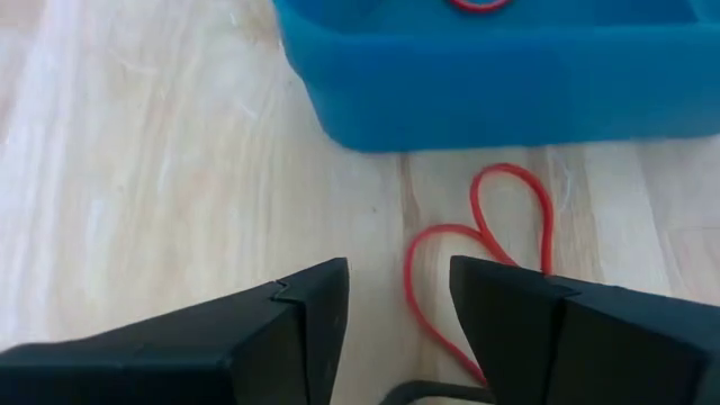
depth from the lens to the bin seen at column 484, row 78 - 9.0 centimetres
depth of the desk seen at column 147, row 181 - 12.7 centimetres
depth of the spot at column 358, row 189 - 13.1 centimetres
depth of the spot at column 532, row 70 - 8.8 centimetres
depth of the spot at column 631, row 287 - 12.7 centimetres
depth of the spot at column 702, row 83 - 10.0 centimetres
